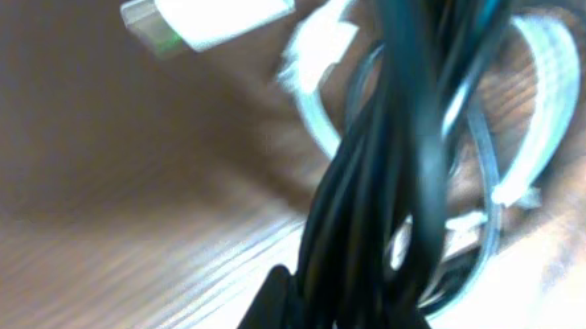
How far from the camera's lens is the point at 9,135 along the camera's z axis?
0.133 meters

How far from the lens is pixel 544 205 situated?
0.152 metres

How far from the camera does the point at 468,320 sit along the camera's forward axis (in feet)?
0.503

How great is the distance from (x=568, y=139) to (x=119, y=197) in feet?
0.515

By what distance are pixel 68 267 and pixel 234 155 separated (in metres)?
0.060

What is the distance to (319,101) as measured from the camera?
14.0 cm

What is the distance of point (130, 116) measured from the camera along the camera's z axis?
0.136 metres

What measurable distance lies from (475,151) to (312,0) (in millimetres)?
77

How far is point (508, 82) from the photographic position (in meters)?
0.146

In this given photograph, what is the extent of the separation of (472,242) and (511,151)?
0.118 ft

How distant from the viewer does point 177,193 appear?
0.139 meters

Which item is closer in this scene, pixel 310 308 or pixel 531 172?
pixel 310 308

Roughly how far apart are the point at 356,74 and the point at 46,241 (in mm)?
109

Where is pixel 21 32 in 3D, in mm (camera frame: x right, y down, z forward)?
(-79, -39, 131)

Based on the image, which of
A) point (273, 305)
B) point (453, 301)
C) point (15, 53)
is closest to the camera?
point (273, 305)

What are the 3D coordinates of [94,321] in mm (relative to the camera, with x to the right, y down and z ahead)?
(-61, 48, 141)

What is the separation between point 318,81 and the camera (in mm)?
140

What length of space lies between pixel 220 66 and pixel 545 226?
0.130 m

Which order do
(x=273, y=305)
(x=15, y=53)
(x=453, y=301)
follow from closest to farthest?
(x=273, y=305) → (x=15, y=53) → (x=453, y=301)

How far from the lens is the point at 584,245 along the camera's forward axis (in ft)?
0.509

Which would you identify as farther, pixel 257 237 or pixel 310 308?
pixel 257 237

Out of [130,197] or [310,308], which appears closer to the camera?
[310,308]

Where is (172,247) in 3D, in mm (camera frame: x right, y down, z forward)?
(-37, 26, 141)
